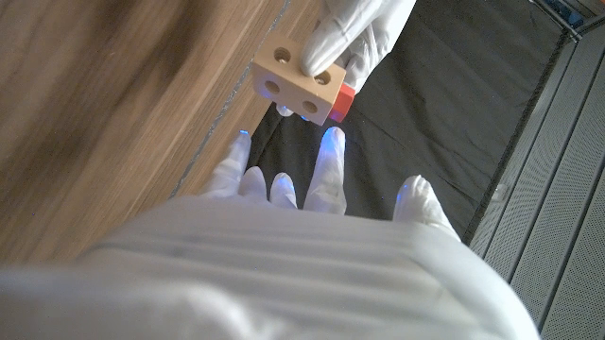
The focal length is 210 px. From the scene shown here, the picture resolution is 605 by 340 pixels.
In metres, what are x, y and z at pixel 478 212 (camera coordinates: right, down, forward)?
(0.617, 0.119, 0.750)

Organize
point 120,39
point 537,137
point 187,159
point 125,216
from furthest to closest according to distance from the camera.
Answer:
point 537,137 → point 187,159 → point 125,216 → point 120,39

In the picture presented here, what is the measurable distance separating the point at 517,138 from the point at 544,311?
0.901 meters

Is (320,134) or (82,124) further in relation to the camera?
(320,134)

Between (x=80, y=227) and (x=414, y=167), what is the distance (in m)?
0.803

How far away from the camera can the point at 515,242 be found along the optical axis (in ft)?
4.190

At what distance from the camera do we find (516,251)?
4.107 feet

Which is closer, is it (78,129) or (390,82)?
(78,129)

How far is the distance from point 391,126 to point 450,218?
363mm

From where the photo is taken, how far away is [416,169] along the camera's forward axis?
0.727 metres

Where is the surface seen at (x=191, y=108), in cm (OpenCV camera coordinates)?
(-17.3, -9.6, 31.8)

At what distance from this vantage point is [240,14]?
0.312 meters

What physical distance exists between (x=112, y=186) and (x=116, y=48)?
0.499 ft

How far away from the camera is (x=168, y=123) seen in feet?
0.952

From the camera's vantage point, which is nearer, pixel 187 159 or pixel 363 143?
pixel 187 159

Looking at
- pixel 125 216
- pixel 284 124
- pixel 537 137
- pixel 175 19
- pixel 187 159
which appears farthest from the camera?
pixel 537 137

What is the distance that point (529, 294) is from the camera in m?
1.123

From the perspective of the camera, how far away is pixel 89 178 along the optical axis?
0.726 feet

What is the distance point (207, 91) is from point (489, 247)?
1.767 m

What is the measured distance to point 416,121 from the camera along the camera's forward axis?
73.8 centimetres

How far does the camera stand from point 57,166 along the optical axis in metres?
0.186

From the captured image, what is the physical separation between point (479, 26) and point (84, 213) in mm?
1191

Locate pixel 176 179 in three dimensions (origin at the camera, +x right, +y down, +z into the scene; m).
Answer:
(-0.237, 0.005, 0.384)
